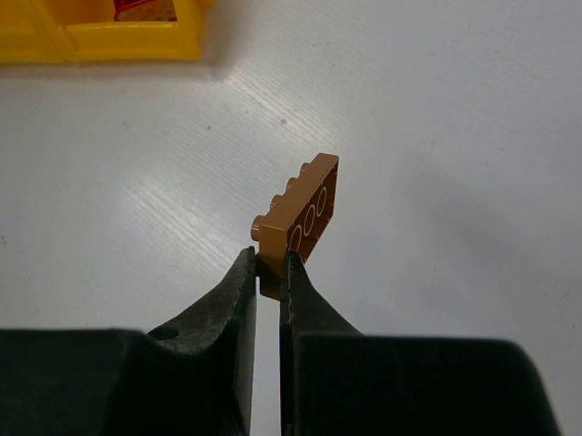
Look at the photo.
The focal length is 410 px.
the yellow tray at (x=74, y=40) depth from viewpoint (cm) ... 30.9
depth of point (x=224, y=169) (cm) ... 33.2
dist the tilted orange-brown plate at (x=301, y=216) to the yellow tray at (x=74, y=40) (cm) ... 27.1
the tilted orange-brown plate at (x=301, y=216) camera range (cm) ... 15.4
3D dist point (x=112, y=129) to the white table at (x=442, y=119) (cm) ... 27.5
